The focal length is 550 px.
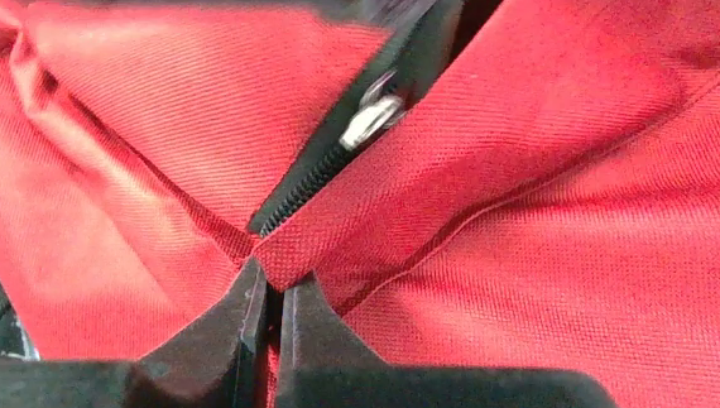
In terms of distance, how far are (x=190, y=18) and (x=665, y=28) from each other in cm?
14.4

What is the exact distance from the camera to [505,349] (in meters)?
0.158

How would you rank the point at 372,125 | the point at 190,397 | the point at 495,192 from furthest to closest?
the point at 495,192, the point at 372,125, the point at 190,397

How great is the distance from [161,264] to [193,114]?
0.049m

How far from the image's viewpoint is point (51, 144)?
19.4cm

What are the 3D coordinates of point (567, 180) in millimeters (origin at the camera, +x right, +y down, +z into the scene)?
(62, -7, 172)

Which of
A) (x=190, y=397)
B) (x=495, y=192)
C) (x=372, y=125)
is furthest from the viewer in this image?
(x=495, y=192)

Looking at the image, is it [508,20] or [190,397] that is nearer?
[190,397]

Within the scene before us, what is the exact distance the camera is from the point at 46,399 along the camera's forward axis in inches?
1.19

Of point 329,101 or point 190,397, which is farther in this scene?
point 329,101

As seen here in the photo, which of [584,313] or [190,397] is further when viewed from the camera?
[584,313]

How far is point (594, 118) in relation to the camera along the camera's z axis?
0.165 meters

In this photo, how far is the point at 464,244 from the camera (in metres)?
0.169

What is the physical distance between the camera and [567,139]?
0.163m

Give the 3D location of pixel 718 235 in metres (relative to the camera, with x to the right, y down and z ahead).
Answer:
(0.097, 0.009, 0.159)

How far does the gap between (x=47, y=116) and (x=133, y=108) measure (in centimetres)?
5.4

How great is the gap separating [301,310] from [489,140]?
0.239 feet

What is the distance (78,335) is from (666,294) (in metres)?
0.178

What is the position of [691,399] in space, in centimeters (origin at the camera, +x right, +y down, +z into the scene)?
(8.6, 5.1, 15.2)

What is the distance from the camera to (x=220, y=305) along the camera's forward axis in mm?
104

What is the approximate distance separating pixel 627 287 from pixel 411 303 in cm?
5.9

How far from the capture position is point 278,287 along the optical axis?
0.390 ft

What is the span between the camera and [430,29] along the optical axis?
148mm
